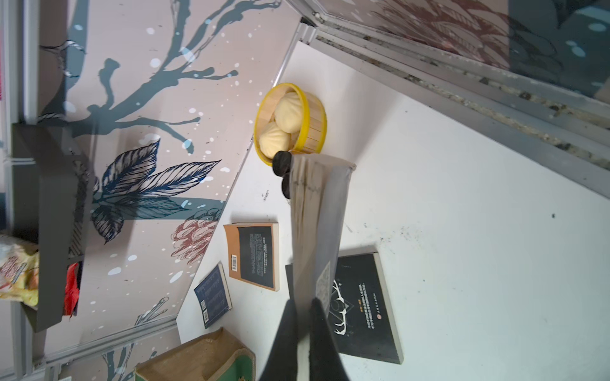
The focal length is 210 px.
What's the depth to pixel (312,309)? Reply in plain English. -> About 9 centimetres from the camera.
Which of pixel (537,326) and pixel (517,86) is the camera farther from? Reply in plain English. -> Pixel (517,86) is further away.
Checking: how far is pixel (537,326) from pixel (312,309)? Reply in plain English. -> It comes to 30 centimetres.
